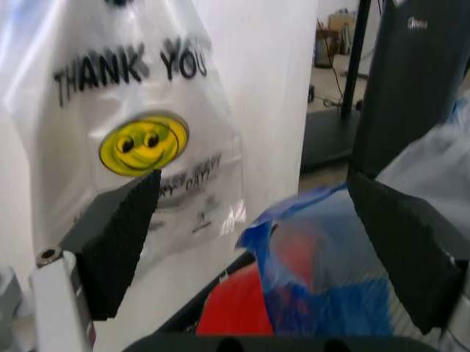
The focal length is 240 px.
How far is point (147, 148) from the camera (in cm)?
34.9
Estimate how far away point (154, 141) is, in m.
0.352
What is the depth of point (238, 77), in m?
0.468
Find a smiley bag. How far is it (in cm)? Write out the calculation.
Location: (113, 98)
Edges: (20, 136), (238, 136)
Apparent size = 238 − 20 = 218 px
True size ≈ 29.2 cm
Depth = focal length × true size / apparent size = 240 × 29.2 / 218 = 32.1 cm
